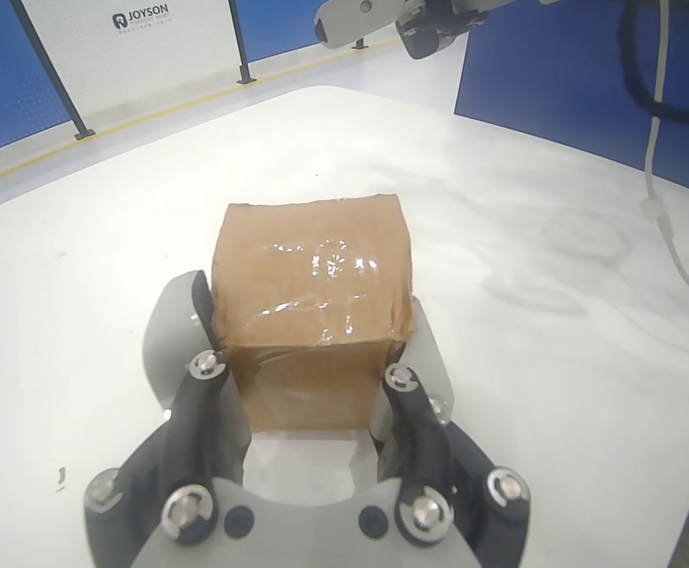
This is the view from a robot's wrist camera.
Between the spot at pixel (13, 103) and the taped cardboard carton at pixel (312, 266), the lens is nearest to the taped cardboard carton at pixel (312, 266).
Of the spot at pixel (492, 500) and the spot at pixel (424, 157), the one farther from the camera is the spot at pixel (424, 157).
The range from the camera to the spot at pixel (288, 533) is 5.4 centimetres.
